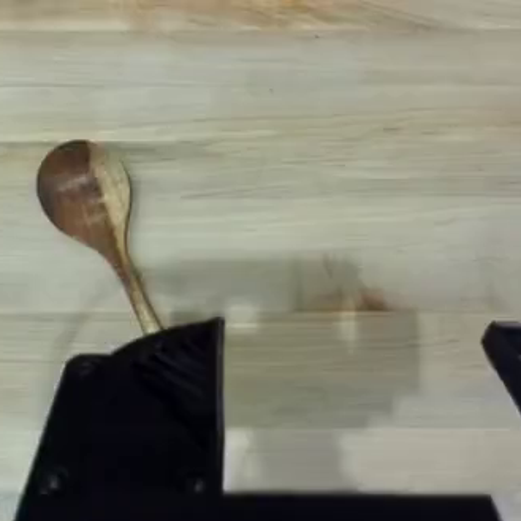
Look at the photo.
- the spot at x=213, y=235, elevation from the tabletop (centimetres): 0
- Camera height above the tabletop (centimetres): 46
